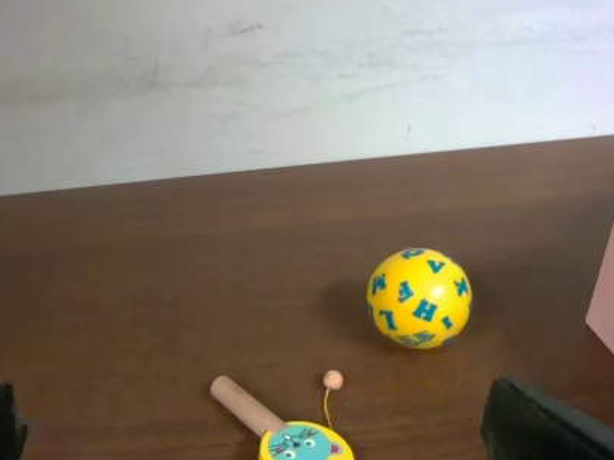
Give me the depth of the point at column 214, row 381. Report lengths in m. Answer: Measured from the camera, the point at column 214, row 381 is 0.322 m away.
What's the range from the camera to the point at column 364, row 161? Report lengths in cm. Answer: From where the picture was taken, the point at column 364, row 161 is about 61.3 cm away.
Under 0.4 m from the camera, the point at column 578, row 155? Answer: nope
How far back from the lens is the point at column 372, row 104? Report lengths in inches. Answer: Looking through the camera, the point at column 372, row 104 is about 23.0 in away.
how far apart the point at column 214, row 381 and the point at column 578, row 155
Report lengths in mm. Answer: The distance from the point at column 214, row 381 to the point at column 578, row 155 is 490 mm.
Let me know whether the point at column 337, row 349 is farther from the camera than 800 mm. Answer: nope
